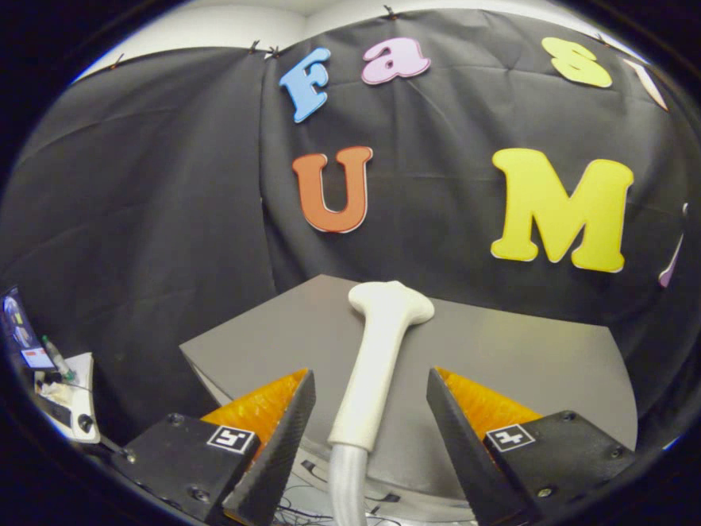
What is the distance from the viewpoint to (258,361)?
0.253 m

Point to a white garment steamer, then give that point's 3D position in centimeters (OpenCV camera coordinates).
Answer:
[376,354], at (2.2, 9.2, 21.1)

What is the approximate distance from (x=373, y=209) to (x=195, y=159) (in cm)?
62.0

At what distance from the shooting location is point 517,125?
1.364ft

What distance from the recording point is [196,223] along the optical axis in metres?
0.708

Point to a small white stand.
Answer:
(70, 398)

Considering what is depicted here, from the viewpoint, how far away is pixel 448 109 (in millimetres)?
497

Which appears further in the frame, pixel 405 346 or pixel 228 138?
pixel 228 138

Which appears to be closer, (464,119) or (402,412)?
(402,412)

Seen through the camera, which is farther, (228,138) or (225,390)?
(228,138)

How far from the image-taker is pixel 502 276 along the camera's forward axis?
1.842 ft

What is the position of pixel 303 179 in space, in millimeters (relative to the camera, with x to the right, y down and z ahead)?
(-160, -316, 804)

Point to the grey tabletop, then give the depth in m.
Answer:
(518,362), 0.214 m

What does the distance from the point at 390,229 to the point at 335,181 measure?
9.59 inches

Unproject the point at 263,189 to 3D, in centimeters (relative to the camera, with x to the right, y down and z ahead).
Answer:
(-32.2, -30.8, 86.7)

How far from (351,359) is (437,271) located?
1.574 feet

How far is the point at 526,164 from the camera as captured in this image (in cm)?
43.4

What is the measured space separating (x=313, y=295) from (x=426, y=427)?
305mm

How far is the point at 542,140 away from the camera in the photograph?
15.38 inches

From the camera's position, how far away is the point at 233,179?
793 millimetres
